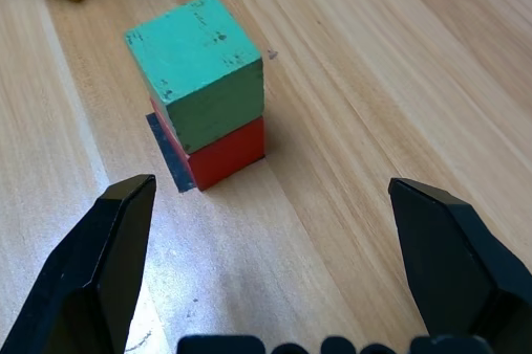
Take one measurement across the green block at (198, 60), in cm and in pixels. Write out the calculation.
Physical span ≈ 5.3 cm
Edges: (173, 10), (233, 130)
Span in the image = √((233 - 173)² + (130 - 10)²) = 134 px
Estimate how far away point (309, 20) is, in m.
0.26
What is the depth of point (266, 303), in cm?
18.6
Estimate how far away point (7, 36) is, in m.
0.27
